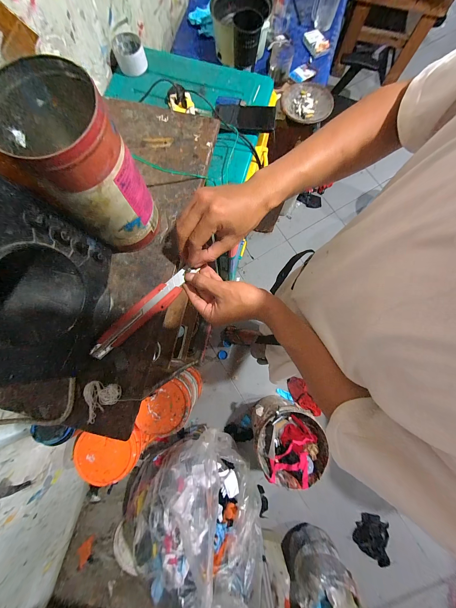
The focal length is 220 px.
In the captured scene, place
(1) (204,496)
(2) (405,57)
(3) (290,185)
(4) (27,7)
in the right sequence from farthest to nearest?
(2) (405,57) > (1) (204,496) > (4) (27,7) > (3) (290,185)

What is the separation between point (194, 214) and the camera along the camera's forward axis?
10.93 inches

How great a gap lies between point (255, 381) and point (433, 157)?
52.33 inches

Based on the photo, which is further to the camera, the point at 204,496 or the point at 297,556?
the point at 297,556

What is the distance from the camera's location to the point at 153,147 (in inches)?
14.90

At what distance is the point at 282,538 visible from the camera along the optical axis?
1137 millimetres

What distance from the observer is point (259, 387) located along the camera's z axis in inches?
54.10

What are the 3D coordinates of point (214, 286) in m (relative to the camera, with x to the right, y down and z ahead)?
(-0.019, -0.025, 0.313)

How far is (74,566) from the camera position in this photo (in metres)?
1.210

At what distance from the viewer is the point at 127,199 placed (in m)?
0.251

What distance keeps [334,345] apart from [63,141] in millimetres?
412

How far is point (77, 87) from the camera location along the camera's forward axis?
8.84 inches

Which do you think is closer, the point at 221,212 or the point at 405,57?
the point at 221,212

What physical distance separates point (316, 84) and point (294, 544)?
1996mm

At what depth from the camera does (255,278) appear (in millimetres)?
1545

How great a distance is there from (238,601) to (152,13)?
2.022 metres

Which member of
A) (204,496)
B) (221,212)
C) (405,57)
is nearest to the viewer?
(221,212)

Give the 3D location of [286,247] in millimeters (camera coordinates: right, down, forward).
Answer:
(413, -398, 1556)

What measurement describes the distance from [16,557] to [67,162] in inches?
53.63

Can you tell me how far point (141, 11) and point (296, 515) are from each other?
231.7cm

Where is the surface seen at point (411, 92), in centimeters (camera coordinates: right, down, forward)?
(21.8, -25.1, 26.3)

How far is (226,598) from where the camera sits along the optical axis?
0.784 m

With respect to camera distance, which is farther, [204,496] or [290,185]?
[204,496]
